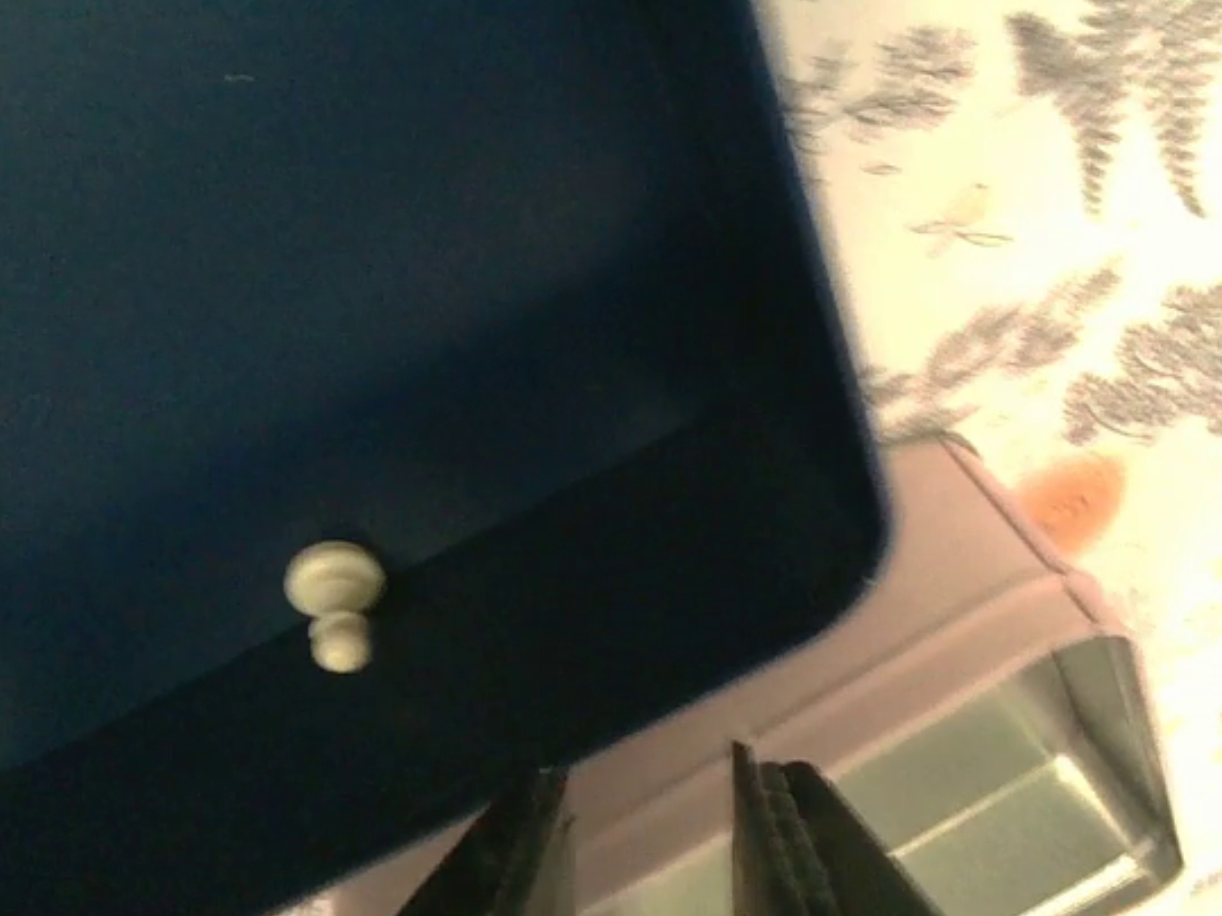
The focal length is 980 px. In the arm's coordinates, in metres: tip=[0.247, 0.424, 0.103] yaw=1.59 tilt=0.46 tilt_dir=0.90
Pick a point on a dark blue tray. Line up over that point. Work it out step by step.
Dark blue tray: pixel (250, 239)
Spot straight below the gripper: (479, 340)
Error right in the picture ≈ -0.030 m
Error up in the picture ≈ 0.025 m
Picture right, in the arm's axes = (cos(yaw), sin(yaw)) = (cos(1.59), sin(1.59)) = (-0.019, 1.000)
Picture up, in the arm's axes = (-sin(yaw), cos(yaw)) = (-1.000, -0.019)
Move = error right × picture right + error up × picture up = -0.030 × (-0.019, 1.000) + 0.025 × (-1.000, -0.019) = (-0.024, -0.030) m
Goal = tip + move = (0.247, 0.424) + (-0.024, -0.030) = (0.223, 0.394) m
Length of the move = √((-0.024)² + (-0.030)²) = 0.038 m
Lined up already (within 0.02 m)? 0.038 ≥ 0.02, so no
